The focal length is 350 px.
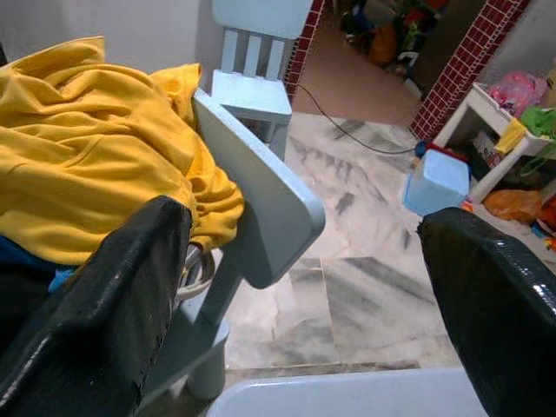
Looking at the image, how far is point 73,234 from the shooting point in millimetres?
306

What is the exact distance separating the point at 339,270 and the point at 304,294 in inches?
6.45

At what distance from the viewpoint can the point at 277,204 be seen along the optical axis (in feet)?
1.499

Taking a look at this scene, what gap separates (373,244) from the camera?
1.298 m

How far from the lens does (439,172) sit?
1.453 metres

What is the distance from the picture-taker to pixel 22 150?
311 mm

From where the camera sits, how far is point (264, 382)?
0.582ft

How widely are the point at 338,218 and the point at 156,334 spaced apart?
50.68 inches

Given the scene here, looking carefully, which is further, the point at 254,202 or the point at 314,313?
the point at 314,313

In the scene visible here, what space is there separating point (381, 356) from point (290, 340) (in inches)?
10.84

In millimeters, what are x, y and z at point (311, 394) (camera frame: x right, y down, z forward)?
(17, 95, 176)

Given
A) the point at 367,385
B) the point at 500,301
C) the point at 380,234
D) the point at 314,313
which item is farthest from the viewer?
the point at 380,234

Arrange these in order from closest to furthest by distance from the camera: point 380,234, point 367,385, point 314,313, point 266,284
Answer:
point 367,385
point 266,284
point 314,313
point 380,234

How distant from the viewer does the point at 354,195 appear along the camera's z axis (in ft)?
4.775

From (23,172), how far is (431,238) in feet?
1.066

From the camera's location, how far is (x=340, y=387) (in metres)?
0.182

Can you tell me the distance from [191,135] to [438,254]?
0.415 metres

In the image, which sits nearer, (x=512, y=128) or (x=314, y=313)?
(x=314, y=313)

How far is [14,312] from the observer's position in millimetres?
287

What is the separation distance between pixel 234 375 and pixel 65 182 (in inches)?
28.93

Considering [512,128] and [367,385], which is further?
[512,128]

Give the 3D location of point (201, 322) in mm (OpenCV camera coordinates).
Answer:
(-140, 218, 656)

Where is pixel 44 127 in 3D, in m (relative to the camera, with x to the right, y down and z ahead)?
(-0.214, -0.071, 0.324)
